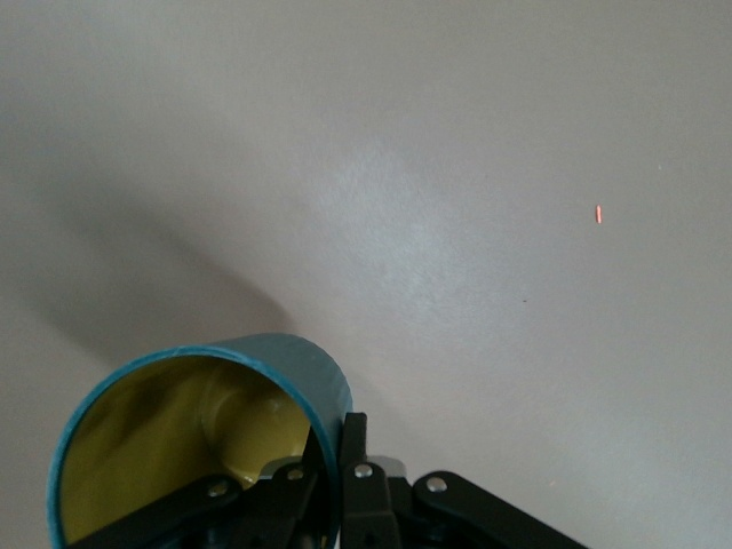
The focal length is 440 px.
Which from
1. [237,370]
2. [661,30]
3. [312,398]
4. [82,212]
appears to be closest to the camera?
[312,398]

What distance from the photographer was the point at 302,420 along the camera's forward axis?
0.687 feet

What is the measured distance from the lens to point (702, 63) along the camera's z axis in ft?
0.928

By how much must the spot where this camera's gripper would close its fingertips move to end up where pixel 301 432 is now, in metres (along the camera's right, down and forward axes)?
(-0.021, 0.014, 0.045)

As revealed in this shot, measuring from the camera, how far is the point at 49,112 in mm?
229

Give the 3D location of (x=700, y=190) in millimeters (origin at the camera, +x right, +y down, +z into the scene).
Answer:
(225, -58, 297)

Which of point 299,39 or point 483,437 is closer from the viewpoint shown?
point 299,39

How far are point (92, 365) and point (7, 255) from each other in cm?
7.4

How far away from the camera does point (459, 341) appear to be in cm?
28.6

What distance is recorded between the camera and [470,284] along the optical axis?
0.923ft

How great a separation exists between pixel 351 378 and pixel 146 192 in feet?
0.528

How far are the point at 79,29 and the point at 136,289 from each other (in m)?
0.138

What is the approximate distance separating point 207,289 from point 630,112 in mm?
285

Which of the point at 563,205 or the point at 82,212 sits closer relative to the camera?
the point at 82,212

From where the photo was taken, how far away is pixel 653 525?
33.6cm

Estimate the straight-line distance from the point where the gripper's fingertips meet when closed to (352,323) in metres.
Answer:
0.114

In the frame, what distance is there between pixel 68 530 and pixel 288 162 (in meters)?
0.192

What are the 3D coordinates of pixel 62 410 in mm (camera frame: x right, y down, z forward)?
(-178, 77, 254)

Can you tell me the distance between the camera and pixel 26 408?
251 mm

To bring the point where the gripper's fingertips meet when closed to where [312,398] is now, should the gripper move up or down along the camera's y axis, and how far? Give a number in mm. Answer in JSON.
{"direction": "up", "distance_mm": 22}

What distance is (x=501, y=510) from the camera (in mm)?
99

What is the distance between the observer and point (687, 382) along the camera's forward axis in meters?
0.320

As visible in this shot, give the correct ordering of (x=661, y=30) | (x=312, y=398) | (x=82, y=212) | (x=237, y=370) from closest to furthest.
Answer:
(x=312, y=398), (x=237, y=370), (x=82, y=212), (x=661, y=30)

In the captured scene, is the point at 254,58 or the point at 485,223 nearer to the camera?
the point at 254,58

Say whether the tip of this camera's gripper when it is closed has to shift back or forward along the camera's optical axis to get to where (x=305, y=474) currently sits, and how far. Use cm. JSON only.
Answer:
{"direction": "back", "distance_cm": 4.6}

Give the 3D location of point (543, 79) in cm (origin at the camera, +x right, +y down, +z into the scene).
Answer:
(10.7, -12.0, 26.8)

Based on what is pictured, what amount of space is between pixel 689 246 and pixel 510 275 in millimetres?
132
